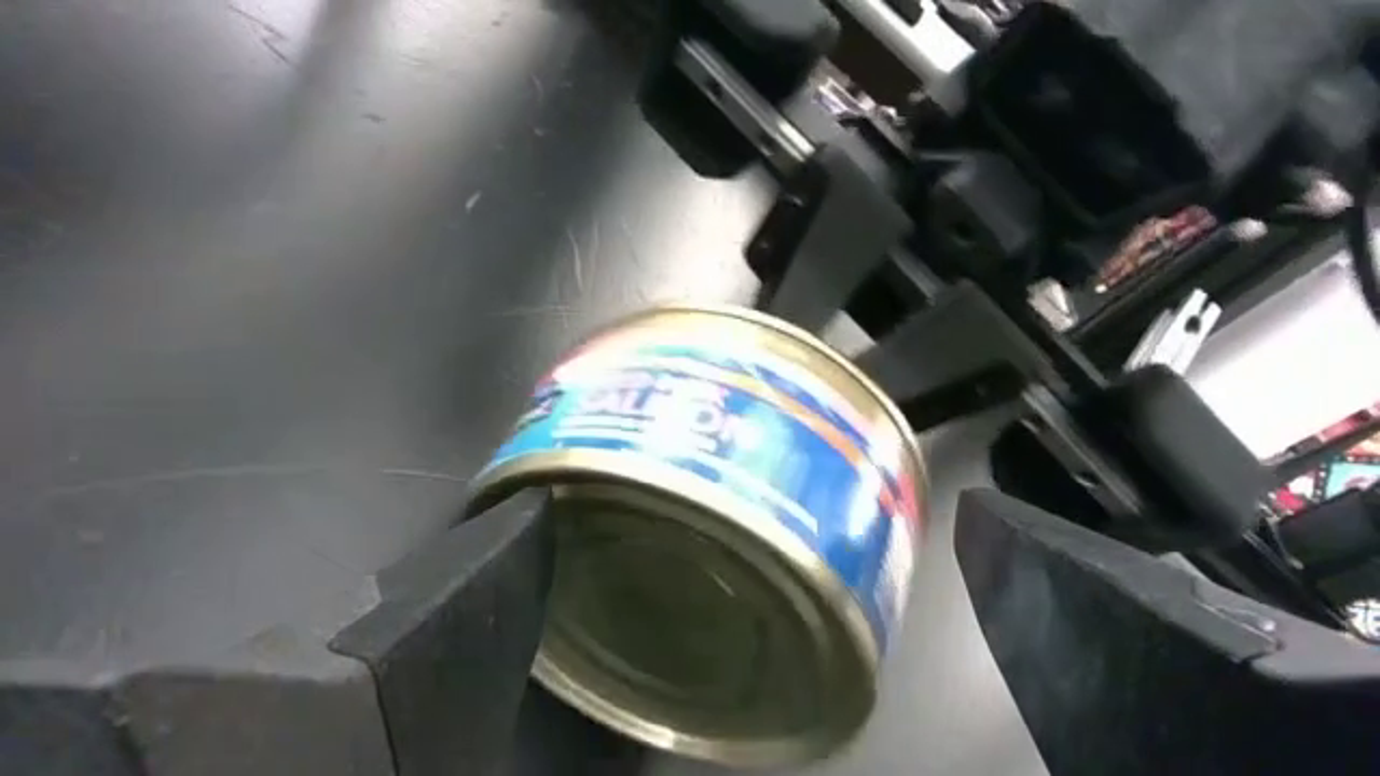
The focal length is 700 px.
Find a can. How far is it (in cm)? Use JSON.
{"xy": [721, 451], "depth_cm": 10.3}
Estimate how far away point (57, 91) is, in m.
0.162
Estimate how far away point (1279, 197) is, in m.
0.127
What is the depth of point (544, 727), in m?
0.139
